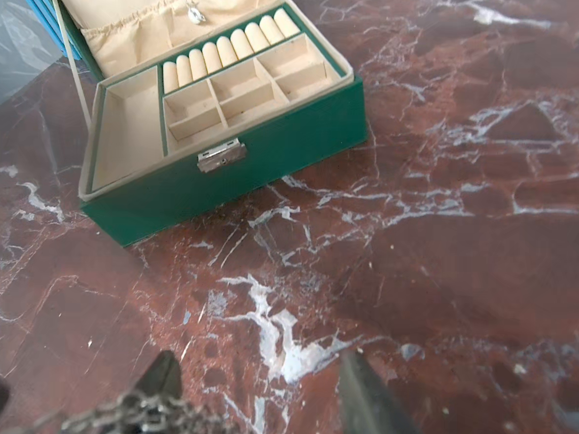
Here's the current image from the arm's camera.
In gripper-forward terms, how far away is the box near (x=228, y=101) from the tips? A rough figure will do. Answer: about 21 cm
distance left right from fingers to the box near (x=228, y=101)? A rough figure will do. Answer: 3 cm left
